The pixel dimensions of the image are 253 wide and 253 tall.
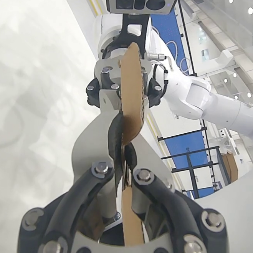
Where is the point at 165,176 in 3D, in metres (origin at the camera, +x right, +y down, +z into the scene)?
(0.020, 0.025, 0.093)

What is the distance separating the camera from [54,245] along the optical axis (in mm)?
57

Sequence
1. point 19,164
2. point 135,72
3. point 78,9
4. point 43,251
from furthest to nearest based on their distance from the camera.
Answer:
1. point 78,9
2. point 19,164
3. point 135,72
4. point 43,251

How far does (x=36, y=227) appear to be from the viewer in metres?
0.07

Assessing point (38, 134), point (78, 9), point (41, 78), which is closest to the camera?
point (38, 134)

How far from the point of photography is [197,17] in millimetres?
6132

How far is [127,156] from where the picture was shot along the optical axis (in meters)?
0.11

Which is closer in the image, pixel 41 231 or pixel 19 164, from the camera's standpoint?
pixel 41 231

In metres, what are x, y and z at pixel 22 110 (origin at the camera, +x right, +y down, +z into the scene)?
(-0.172, -0.027, 0.298)

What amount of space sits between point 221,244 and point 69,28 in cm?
58.8

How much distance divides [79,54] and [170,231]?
1.845 feet

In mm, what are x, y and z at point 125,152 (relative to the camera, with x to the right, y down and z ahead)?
(-1, 16, 115)

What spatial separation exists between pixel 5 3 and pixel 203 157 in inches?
134.87

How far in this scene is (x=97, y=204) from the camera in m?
0.08

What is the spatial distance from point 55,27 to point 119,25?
253mm

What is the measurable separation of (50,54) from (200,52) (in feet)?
21.33

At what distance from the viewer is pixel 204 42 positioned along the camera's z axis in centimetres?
589.4

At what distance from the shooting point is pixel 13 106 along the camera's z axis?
0.28 meters

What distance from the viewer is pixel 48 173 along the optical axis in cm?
32.0

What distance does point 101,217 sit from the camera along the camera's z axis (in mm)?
87

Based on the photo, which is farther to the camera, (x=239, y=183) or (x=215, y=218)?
(x=239, y=183)

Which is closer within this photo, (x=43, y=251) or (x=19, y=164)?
(x=43, y=251)

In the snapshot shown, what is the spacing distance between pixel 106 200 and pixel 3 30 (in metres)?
0.34
